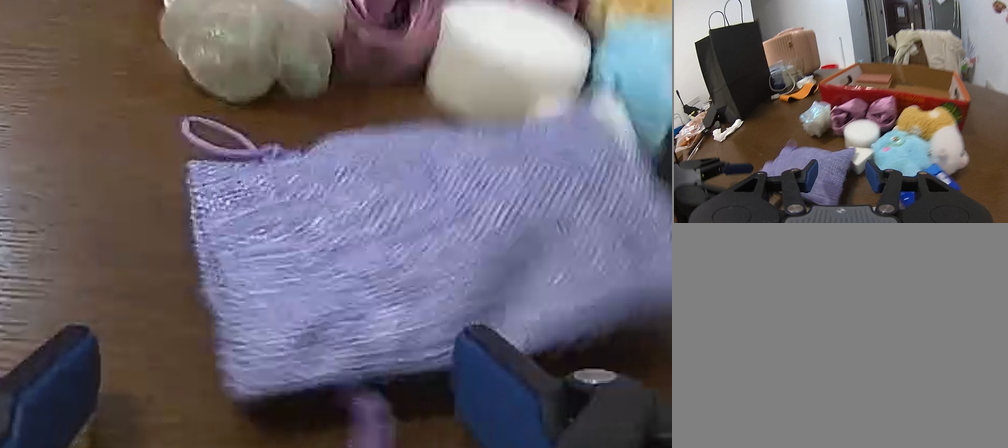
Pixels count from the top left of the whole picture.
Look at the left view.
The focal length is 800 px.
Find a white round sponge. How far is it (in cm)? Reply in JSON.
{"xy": [509, 57], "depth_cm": 27.4}
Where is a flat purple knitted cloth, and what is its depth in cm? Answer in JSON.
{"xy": [424, 244], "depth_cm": 18.8}
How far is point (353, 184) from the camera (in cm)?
20.7
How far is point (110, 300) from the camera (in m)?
0.194
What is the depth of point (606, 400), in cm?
9.5
